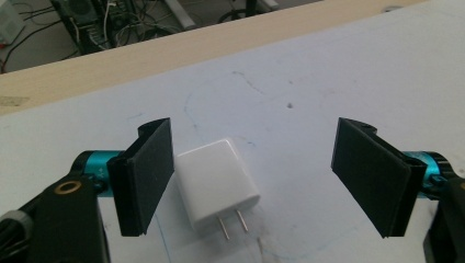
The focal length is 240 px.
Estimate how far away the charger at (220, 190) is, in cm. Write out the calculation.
Actual size ~ 4.4 cm
Opposite edges: (185, 203), (251, 180)
Size in the image = sqrt((251 - 185)**2 + (203 - 180)**2) = 70 px
Distance = focal length * actual size / size in the image = 240 * 4.4 / 70 = 15.1 cm
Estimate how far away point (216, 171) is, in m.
0.155
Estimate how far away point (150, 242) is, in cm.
15.2
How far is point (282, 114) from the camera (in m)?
0.214
